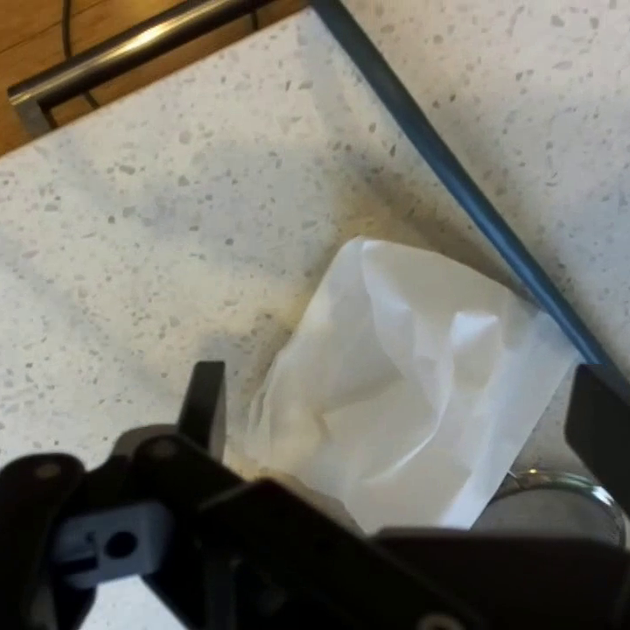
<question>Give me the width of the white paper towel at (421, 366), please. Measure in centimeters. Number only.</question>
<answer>10.5</answer>
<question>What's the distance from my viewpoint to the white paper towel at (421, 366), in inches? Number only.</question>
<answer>9.2</answer>
